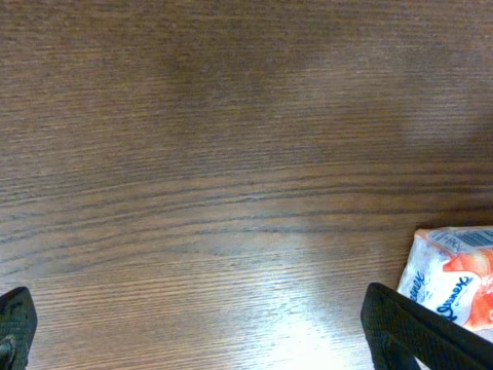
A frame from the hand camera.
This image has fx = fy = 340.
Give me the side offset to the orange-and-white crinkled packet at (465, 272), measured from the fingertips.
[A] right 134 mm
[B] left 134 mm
[A] right 134 mm
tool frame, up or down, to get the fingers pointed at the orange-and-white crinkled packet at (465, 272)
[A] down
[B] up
[A] down
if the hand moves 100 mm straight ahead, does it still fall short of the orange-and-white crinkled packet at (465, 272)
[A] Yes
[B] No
[B] No
